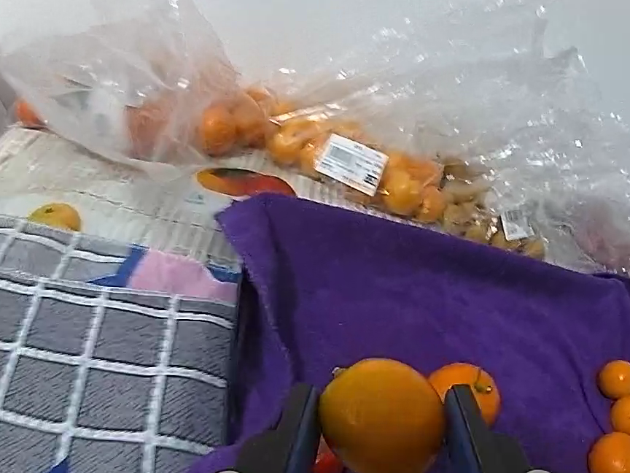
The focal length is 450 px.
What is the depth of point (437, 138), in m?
0.388
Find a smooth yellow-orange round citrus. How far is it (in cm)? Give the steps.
Position in the image: (382, 420)
Endpoints: (347, 467), (418, 372)
Size in pixels = √((418 − 347)² + (467 − 372)²) = 119 px
Actual size ≈ 3.0 cm
Depth = focal length × actual size / size in pixels = 450 × 3.0 / 119 = 11.3 cm
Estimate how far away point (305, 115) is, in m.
0.365
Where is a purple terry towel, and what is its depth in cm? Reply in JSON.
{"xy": [350, 287], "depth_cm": 29.4}
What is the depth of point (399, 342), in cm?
27.7
